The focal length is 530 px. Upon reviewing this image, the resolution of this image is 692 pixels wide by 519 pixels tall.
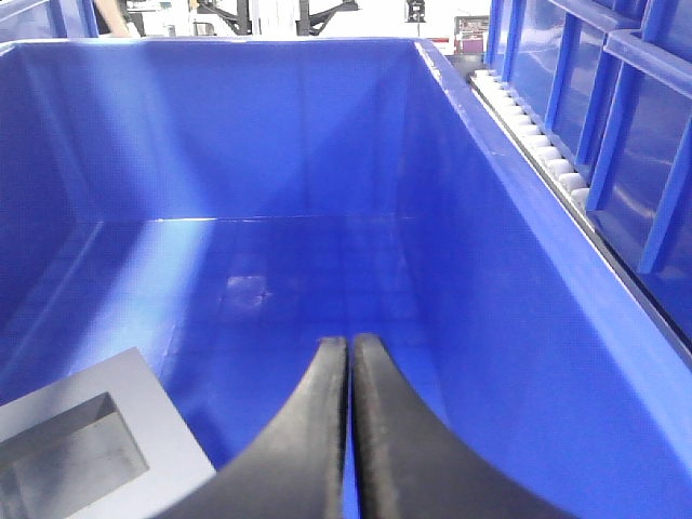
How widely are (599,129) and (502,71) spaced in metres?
0.330

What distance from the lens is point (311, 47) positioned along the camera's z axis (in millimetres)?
451

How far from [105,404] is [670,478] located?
22.3 centimetres

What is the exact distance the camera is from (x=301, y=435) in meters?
0.078

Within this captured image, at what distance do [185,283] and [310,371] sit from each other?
0.372 metres

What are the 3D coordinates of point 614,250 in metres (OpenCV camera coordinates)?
(0.246, 0.007, 0.494)

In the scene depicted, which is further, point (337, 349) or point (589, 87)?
point (589, 87)

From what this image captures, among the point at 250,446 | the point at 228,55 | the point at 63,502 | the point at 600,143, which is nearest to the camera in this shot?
the point at 250,446

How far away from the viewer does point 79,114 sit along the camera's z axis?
18.57 inches

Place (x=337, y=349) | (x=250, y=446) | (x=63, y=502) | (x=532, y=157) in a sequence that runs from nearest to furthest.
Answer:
(x=250, y=446), (x=337, y=349), (x=63, y=502), (x=532, y=157)

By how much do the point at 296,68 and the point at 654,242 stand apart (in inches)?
12.77

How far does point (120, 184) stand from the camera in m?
0.510

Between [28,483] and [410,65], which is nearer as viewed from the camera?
[28,483]

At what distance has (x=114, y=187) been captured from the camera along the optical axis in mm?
512

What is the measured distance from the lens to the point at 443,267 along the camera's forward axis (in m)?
0.348

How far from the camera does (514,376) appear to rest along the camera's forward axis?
23.0cm

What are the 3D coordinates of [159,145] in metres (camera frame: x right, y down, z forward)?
(-0.169, -0.089, 0.490)

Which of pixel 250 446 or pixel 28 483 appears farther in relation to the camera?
pixel 28 483

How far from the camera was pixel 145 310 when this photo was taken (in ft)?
1.373

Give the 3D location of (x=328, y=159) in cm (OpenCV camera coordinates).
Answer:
(-1.6, -7.9, 50.5)

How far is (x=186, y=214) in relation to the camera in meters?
0.530

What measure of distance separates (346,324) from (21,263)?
0.259 metres

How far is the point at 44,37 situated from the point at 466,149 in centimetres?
66.5
